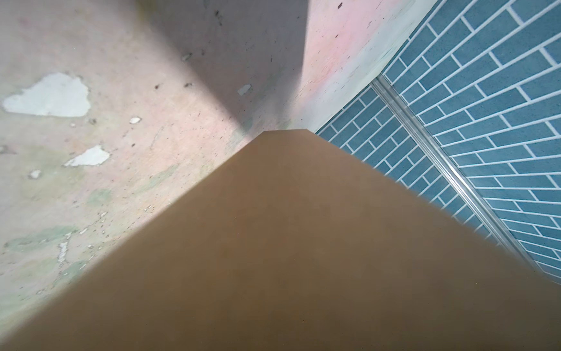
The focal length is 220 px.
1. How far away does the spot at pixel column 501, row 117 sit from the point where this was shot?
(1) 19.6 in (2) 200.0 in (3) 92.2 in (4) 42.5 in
1
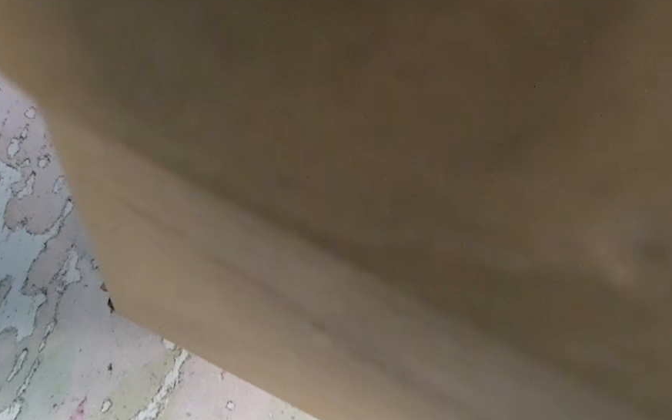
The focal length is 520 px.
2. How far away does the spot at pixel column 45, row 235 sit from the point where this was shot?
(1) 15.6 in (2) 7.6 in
2
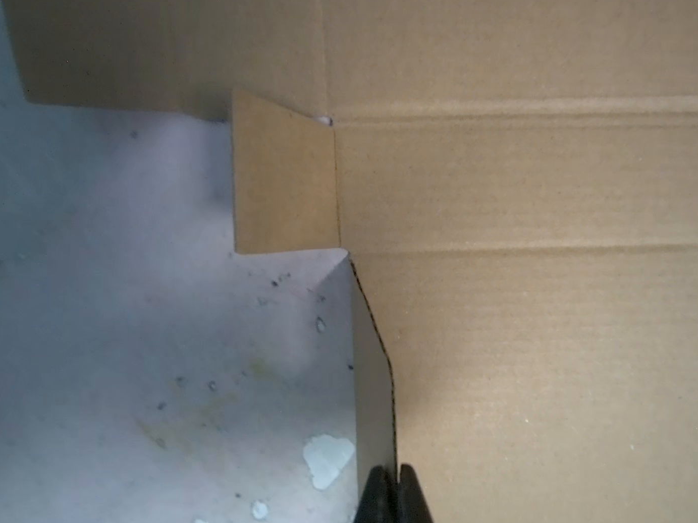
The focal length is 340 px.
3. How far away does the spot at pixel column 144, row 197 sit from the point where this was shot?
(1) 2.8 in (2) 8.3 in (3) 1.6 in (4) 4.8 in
4
